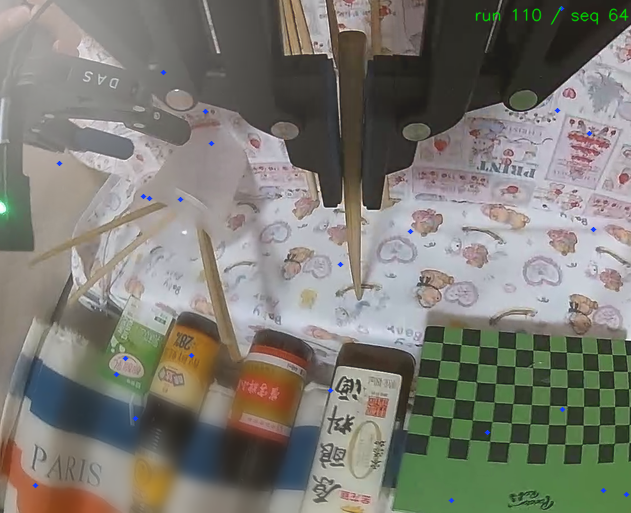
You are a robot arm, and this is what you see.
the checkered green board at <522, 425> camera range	16.7 cm.
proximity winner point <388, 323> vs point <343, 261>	Point <388, 323>.
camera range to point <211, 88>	7.4 cm.
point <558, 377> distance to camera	17.6 cm.
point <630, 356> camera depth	16.0 cm.
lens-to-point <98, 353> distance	37.0 cm.
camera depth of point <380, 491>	21.7 cm.
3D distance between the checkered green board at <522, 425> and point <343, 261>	20.6 cm.
